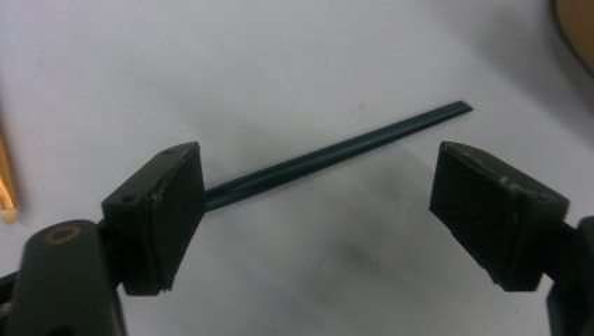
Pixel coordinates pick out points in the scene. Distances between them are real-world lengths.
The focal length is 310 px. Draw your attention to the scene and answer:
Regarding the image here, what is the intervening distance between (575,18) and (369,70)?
2.66 inches

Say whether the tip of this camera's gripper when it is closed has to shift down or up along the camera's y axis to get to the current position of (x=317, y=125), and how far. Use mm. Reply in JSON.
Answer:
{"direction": "up", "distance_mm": 22}

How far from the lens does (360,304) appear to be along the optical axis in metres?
0.123

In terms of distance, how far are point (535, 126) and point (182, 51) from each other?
5.33 inches

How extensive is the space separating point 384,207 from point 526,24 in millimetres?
85

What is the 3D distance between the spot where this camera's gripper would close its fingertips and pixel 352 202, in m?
0.015

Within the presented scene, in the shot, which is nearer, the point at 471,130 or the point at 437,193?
the point at 437,193

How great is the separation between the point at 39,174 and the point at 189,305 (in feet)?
0.249

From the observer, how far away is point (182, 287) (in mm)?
120

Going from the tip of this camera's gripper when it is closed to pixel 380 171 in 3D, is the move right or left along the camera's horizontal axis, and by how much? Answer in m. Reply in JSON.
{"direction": "right", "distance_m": 0.023}

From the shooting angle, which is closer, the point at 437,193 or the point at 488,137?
the point at 437,193

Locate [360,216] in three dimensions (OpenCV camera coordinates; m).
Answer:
(0.025, 0.019, 0.118)

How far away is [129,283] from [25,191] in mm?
82

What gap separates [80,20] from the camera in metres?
0.107

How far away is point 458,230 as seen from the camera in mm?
87

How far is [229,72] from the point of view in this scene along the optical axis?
11.1 centimetres

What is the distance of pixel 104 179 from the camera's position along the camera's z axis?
11.4cm

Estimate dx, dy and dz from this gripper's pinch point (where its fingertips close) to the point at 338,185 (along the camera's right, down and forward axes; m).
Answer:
(0.007, 0.000, 0.004)

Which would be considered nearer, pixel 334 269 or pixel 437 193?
pixel 437 193

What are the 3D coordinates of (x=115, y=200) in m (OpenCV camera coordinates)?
(-0.037, 0.007, 0.062)

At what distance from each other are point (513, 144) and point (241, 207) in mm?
107

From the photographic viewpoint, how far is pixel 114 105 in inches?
4.38

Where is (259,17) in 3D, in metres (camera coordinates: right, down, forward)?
(-0.013, -0.054, 0.109)

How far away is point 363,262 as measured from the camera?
0.121m

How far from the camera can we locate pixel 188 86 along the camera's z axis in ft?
0.364
